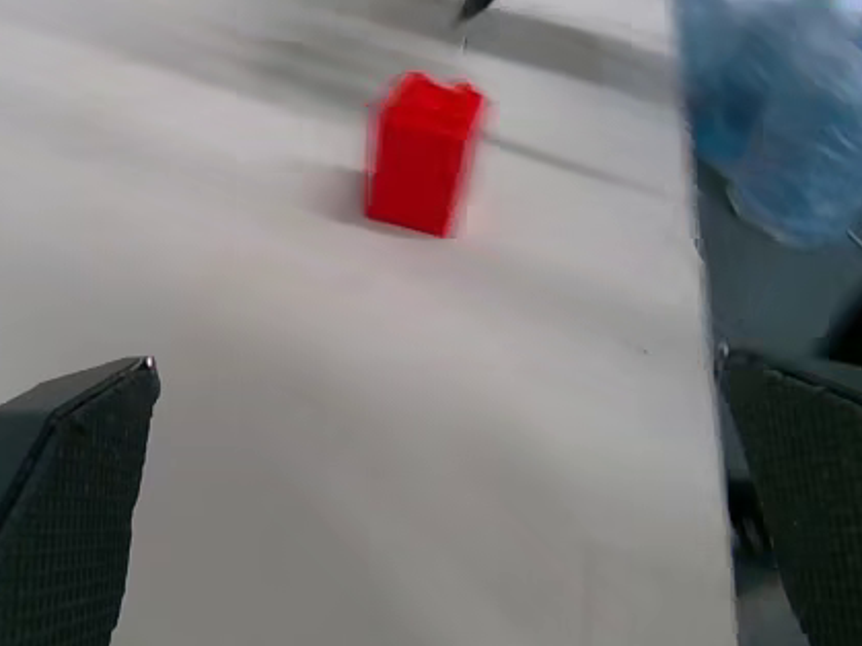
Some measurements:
the red cube @ 420,151 width ... 3.0 centimeters
the red cube @ 420,151 estimated length ... 4.7 centimeters
